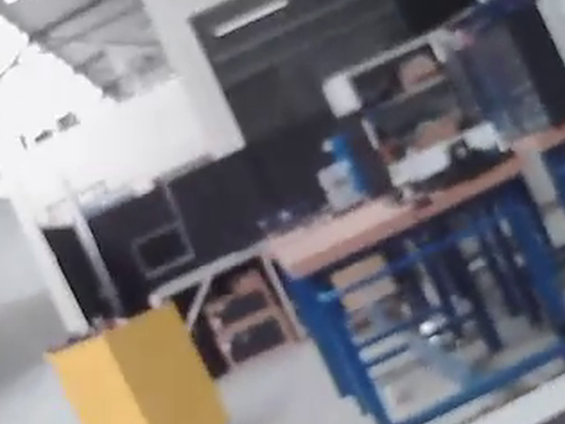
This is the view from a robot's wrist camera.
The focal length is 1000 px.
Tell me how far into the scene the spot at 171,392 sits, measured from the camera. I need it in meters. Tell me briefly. It's 4.60 m away.
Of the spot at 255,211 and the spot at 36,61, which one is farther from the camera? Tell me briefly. I'd go with the spot at 36,61.
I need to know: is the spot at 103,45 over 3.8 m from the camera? yes
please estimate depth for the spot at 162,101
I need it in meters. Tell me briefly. I'd estimate 7.56 m.
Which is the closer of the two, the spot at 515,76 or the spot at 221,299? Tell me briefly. The spot at 515,76, it seems.
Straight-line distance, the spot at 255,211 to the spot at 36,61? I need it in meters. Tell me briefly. I'd say 2.54 m.
